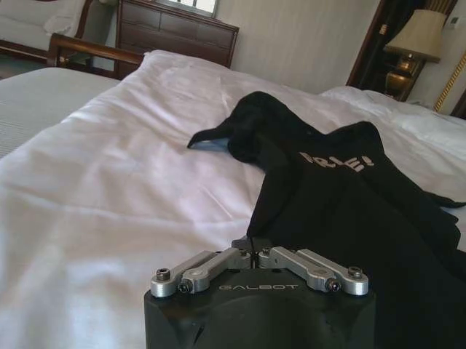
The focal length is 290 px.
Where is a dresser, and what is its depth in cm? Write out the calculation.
Location: (151, 25)
Edges: (118, 22), (235, 40)
Apparent size = sqrt((235 - 118)**2 + (40 - 22)**2) = 118 px
Real size ~ 112.1 cm
Distance = focal length * real size / apparent size = 290 * 112.1 / 118 = 275.5 cm
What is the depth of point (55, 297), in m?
0.192
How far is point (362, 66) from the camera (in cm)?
343.4
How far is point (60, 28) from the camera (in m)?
2.546
